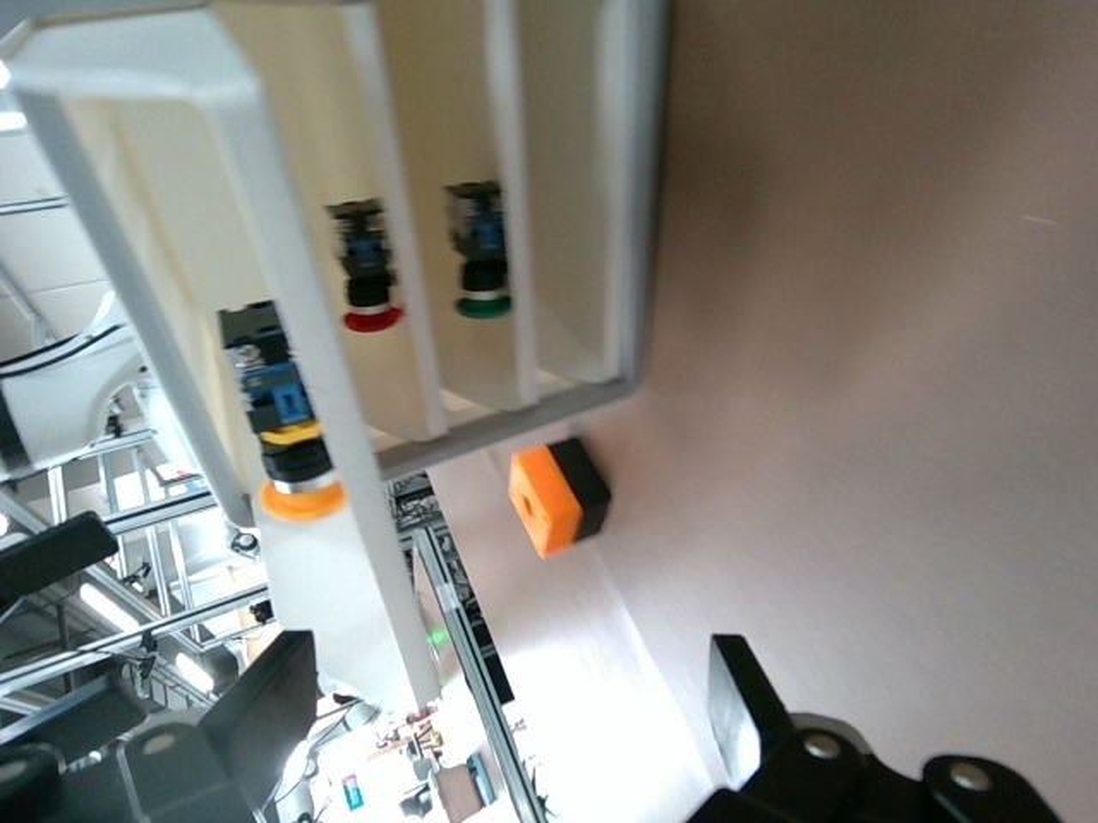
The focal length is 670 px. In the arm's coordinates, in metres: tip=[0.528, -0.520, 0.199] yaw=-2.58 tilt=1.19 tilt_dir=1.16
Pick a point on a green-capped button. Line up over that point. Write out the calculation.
Green-capped button: pixel (477, 261)
Spot straight below the gripper: (1038, 434)
Error right in the picture ≈ -0.274 m
Error up in the picture ≈ -0.017 m (measured parallel to the ground, though from here the point appears above the landing spot)
Picture right, in the arm's axes = (cos(yaw), sin(yaw)) = (cos(-2.58), sin(-2.58)) = (-0.846, -0.533)
Picture up, in the arm's axes = (-sin(yaw), cos(yaw)) = (0.533, -0.846)
Move = error right * picture right + error up * picture up = -0.274 * (-0.846, -0.533) + (-0.017) * (0.533, -0.846) = (0.223, 0.160) m
Target = tip + move = (0.528, -0.520) + (0.223, 0.160) = (0.751, -0.360) m
Distance to move = sqrt(0.223^2 + 0.160^2) = 0.274 m
Lined up before the move (within 0.02 m)? 0.274 >= 0.02, so no
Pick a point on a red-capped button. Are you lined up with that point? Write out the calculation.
Red-capped button: pixel (362, 283)
Spot straight below the gripper: (1038, 434)
Error right in the picture ≈ -0.314 m
Error up in the picture ≈ -0.034 m (measured parallel to the ground, though from here the point appears above the landing spot)
Picture right, in the arm's axes = (cos(yaw), sin(yaw)) = (cos(-2.58), sin(-2.58)) = (-0.846, -0.533)
Picture up, in the arm's axes = (-sin(yaw), cos(yaw)) = (0.533, -0.846)
Move = error right * picture right + error up * picture up = -0.314 * (-0.846, -0.533) + (-0.034) * (0.533, -0.846) = (0.248, 0.196) m
Target = tip + move = (0.528, -0.520) + (0.248, 0.196) = (0.776, -0.324) m
Distance to move = sqrt(0.248^2 + 0.196^2) = 0.316 m
Lined up (within 0.02 m)? 0.316 >= 0.02, so no
